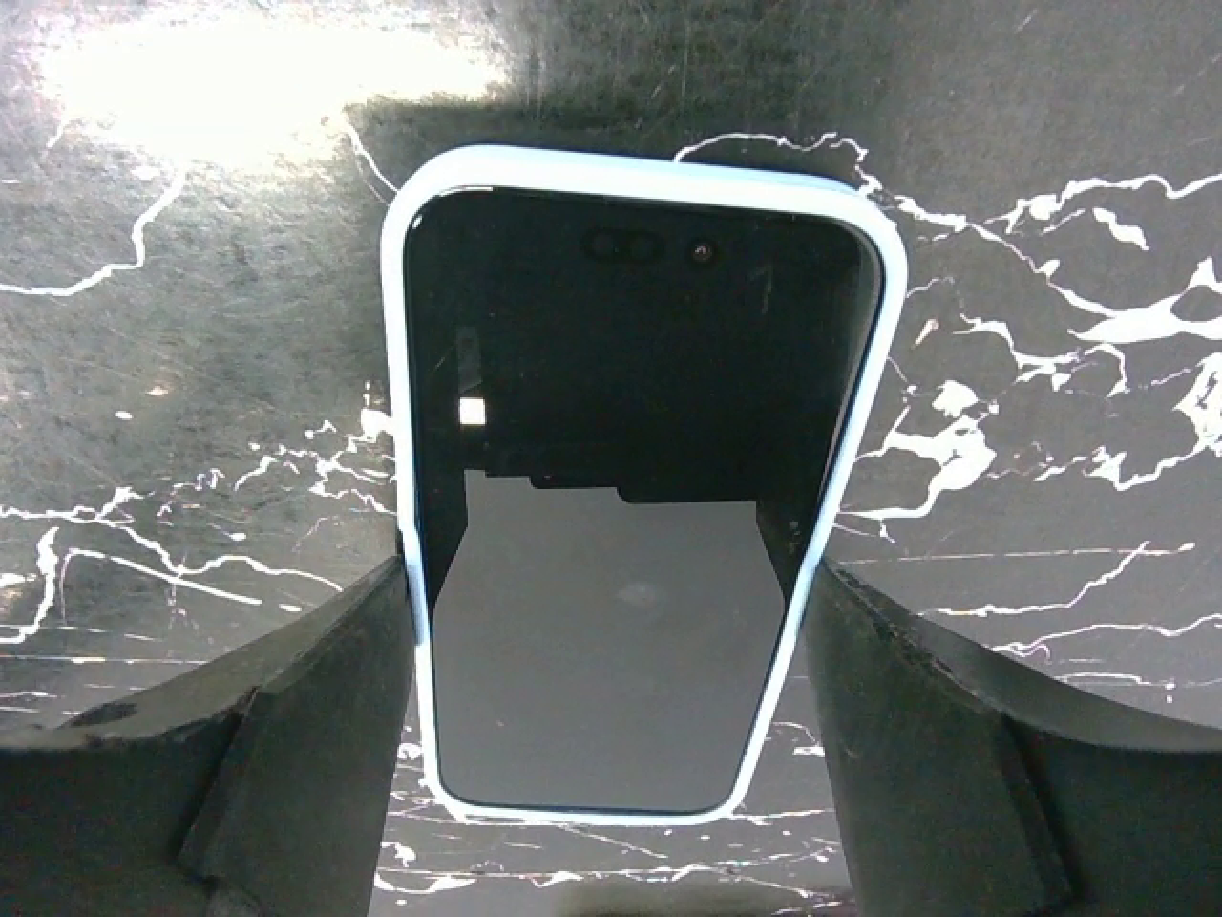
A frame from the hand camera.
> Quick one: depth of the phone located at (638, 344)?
Approximately 11.3 centimetres.
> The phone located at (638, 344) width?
I'd put it at 7.5 centimetres.
